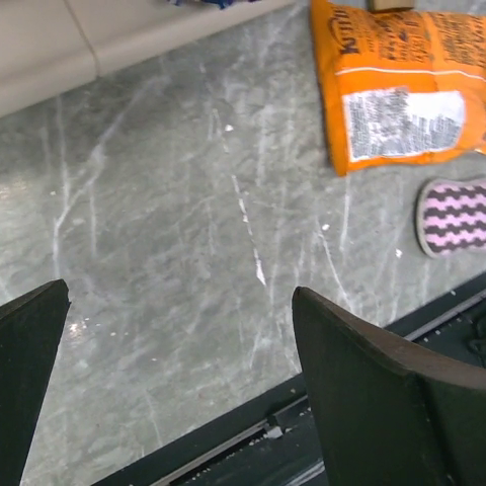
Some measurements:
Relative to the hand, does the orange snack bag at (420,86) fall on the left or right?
right
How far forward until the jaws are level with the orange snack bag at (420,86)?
around 11.8 inches
